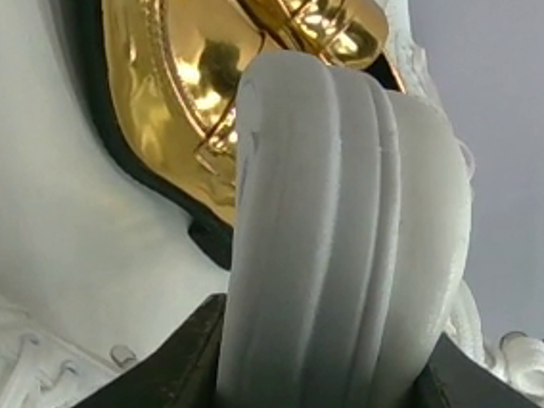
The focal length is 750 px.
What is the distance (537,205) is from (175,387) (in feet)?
2.52

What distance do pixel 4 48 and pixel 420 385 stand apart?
10.73 inches

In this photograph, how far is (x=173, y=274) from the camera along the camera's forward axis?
0.46 metres

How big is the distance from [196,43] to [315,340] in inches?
11.31

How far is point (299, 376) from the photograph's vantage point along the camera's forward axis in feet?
0.36

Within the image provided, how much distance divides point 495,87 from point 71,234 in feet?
1.79

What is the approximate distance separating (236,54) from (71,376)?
19.4cm

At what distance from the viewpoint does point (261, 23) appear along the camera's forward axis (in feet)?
1.46

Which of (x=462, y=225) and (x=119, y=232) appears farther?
(x=119, y=232)

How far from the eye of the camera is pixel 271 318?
107 mm

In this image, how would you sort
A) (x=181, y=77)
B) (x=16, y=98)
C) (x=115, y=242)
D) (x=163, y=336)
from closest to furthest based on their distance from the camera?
(x=16, y=98), (x=181, y=77), (x=115, y=242), (x=163, y=336)

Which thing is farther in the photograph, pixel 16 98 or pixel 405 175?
pixel 16 98

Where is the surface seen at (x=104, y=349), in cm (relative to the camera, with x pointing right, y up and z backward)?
(-8.9, -7.7, -39.9)

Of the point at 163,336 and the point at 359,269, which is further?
the point at 163,336

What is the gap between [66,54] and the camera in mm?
355

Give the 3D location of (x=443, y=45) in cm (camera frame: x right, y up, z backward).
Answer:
(18.2, 16.8, -78.8)

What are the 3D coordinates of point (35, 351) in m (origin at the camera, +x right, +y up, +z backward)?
(-0.082, -0.051, -0.262)

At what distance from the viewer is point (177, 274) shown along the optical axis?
46.2cm

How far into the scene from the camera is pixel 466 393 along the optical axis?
91 millimetres

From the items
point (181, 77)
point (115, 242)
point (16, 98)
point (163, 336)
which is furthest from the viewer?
point (163, 336)

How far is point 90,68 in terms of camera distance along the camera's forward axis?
35.6 cm

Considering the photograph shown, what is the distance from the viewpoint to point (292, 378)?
110 mm
